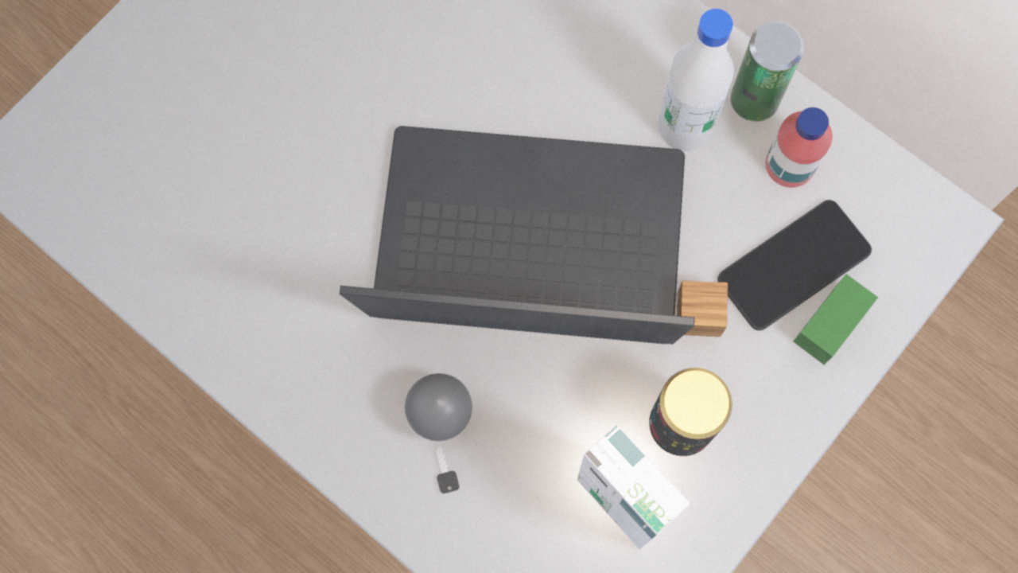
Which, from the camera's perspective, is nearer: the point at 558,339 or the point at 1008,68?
the point at 558,339

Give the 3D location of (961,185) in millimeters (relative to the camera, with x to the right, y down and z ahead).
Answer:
(608, -136, 1693)

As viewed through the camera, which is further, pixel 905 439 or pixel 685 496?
pixel 905 439

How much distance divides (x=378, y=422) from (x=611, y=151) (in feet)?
1.23

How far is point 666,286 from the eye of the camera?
129.1 centimetres

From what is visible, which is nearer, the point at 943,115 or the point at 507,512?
the point at 507,512

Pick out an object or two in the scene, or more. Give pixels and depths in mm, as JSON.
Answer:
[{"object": "laptop", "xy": [530, 235], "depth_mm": 1308}, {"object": "box", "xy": [630, 487], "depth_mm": 1067}]

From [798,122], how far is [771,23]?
3.97 inches

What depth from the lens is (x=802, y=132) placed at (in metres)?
1.23

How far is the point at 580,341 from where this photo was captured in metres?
1.29

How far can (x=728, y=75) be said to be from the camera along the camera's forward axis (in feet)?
3.94

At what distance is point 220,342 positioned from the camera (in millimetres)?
1295

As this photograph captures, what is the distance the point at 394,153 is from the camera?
1.33 meters

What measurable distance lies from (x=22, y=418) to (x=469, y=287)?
1.07 metres

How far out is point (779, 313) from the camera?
1285 mm

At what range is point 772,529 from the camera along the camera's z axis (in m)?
1.96

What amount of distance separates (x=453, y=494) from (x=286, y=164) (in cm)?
39.6

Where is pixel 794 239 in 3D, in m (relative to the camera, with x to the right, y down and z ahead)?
(0.296, -0.048, 1.306)
